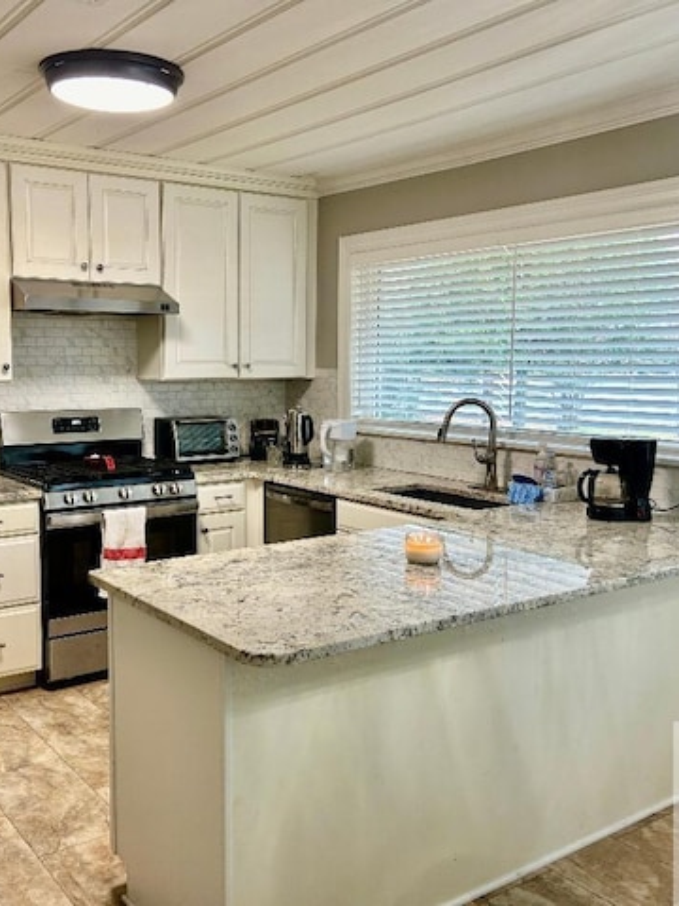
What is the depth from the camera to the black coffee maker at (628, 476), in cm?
308.6
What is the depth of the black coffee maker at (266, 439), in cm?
497.3
